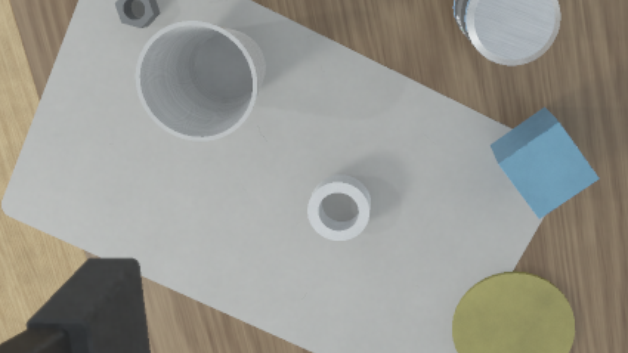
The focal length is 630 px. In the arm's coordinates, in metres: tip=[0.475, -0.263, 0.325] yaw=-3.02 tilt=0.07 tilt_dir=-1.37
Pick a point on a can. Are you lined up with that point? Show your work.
Can: pixel (507, 15)
Going straight down, the gripper lands at: (414, 56)
Error right in the picture ~ 0.052 m
Error up in the picture ~ 0.040 m
Picture right, in the arm's axes = (cos(yaw), sin(yaw)) = (cos(-3.02), sin(-3.02)) = (-0.993, -0.121)
Picture up, in the arm's axes = (-sin(yaw), cos(yaw)) = (0.121, -0.993)
Move = error right * picture right + error up * picture up = 0.052 * (-0.993, -0.121) + 0.040 * (0.121, -0.993) = (-0.047, -0.046) m
Goal = tip + move = (0.475, -0.263) + (-0.047, -0.046) = (0.428, -0.309) m
Length of the move = sqrt((-0.047)**2 + (-0.046)**2) = 0.066 m
Lined up (within 0.02 m)? 0.066 >= 0.02, so no
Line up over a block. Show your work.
Block: pixel (543, 163)
Going straight down, the gripper lands at: (414, 56)
Error right in the picture ~ 0.093 m
Error up in the picture ~ -0.070 m
Picture right, in the arm's axes = (cos(yaw), sin(yaw)) = (cos(-3.02), sin(-3.02)) = (-0.993, -0.121)
Picture up, in the arm's axes = (-sin(yaw), cos(yaw)) = (0.121, -0.993)
Move = error right * picture right + error up * picture up = 0.093 * (-0.993, -0.121) + (-0.070) * (0.121, -0.993) = (-0.101, 0.058) m
Goal = tip + move = (0.475, -0.263) + (-0.101, 0.058) = (0.374, -0.205) m
Length of the move = sqrt((-0.101)**2 + 0.058**2) = 0.116 m
Lined up before moving (within 0.02 m)? 0.116 >= 0.02, so no
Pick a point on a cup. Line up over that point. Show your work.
Cup: pixel (200, 79)
Going straight down, the gripper lands at: (414, 56)
Error right in the picture ~ -0.166 m
Error up in the picture ~ -0.018 m
Picture right, in the arm's axes = (cos(yaw), sin(yaw)) = (cos(-3.02), sin(-3.02)) = (-0.993, -0.121)
Picture up, in the arm's axes = (-sin(yaw), cos(yaw)) = (0.121, -0.993)
Move = error right * picture right + error up * picture up = -0.166 * (-0.993, -0.121) + (-0.018) * (0.121, -0.993) = (0.163, 0.038) m
Goal = tip + move = (0.475, -0.263) + (0.163, 0.038) = (0.638, -0.225) m
Length of the move = sqrt(0.163**2 + 0.038**2) = 0.167 m
Lined up before moving (within 0.02 m)? 0.167 >= 0.02, so no
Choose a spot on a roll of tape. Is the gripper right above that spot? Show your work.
Roll of tape: pixel (334, 226)
Going straight down, the gripper lands at: (414, 56)
Error right in the picture ~ -0.063 m
Error up in the picture ~ -0.136 m
Picture right, in the arm's axes = (cos(yaw), sin(yaw)) = (cos(-3.02), sin(-3.02)) = (-0.993, -0.121)
Picture up, in the arm's axes = (-sin(yaw), cos(yaw)) = (0.121, -0.993)
Move = error right * picture right + error up * picture up = -0.063 * (-0.993, -0.121) + (-0.136) * (0.121, -0.993) = (0.046, 0.143) m
Goal = tip + move = (0.475, -0.263) + (0.046, 0.143) = (0.521, -0.120) m
Length of the move = sqrt(0.046**2 + 0.143**2) = 0.150 m
Lined up (within 0.02 m)? 0.150 >= 0.02, so no
